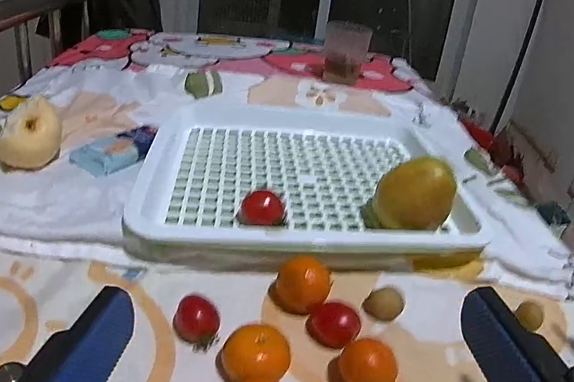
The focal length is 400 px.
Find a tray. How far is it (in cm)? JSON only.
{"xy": [325, 163], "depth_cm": 44.3}
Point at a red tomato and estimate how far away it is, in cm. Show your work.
Position in the image: (333, 323)
Edges: (316, 340), (351, 306)
Size in pixels = sqrt((351 - 316)^2 + (340 - 306)^2) = 49 px
Physical size ≈ 3.2 cm
Depth = focal length * physical size / size in pixels = 400 * 3.2 / 49 = 26.1 cm
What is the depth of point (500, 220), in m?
0.401
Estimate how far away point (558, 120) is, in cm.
170.5
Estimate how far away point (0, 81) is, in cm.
165.4
